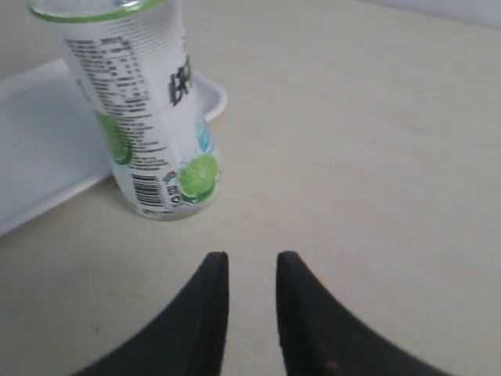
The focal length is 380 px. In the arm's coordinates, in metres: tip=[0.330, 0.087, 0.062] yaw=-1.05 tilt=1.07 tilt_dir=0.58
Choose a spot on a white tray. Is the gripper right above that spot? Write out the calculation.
White tray: pixel (55, 156)
Where the gripper would land: (268, 369)
Error right in the picture: about -0.169 m
Error up in the picture: about 0.163 m
Picture right, in the arm's axes = (cos(yaw), sin(yaw)) = (cos(-1.05), sin(-1.05)) = (0.498, -0.867)
Picture up, in the arm's axes = (-sin(yaw), cos(yaw)) = (0.867, 0.498)
Move = error right * picture right + error up * picture up = -0.169 * (0.498, -0.867) + 0.163 * (0.867, 0.498) = (0.057, 0.228) m
Target = tip + move = (0.330, 0.087) + (0.057, 0.228) = (0.387, 0.315) m
Length of the move = sqrt(0.057^2 + 0.228^2) = 0.235 m
Lined up (within 0.02 m)? 0.235 >= 0.02, so no
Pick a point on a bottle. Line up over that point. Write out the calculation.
Bottle: pixel (124, 46)
Where the gripper would land: (268, 369)
Error right in the picture: about -0.056 m
Error up in the picture: about 0.103 m
Picture right, in the arm's axes = (cos(yaw), sin(yaw)) = (cos(-1.05), sin(-1.05)) = (0.498, -0.867)
Picture up, in the arm's axes = (-sin(yaw), cos(yaw)) = (0.867, 0.498)
Move = error right * picture right + error up * picture up = -0.056 * (0.498, -0.867) + 0.103 * (0.867, 0.498) = (0.061, 0.100) m
Target = tip + move = (0.330, 0.087) + (0.061, 0.100) = (0.391, 0.187) m
Length of the move = sqrt(0.061^2 + 0.100^2) = 0.117 m
Lined up before the move (within 0.02 m)? 0.117 >= 0.02, so no
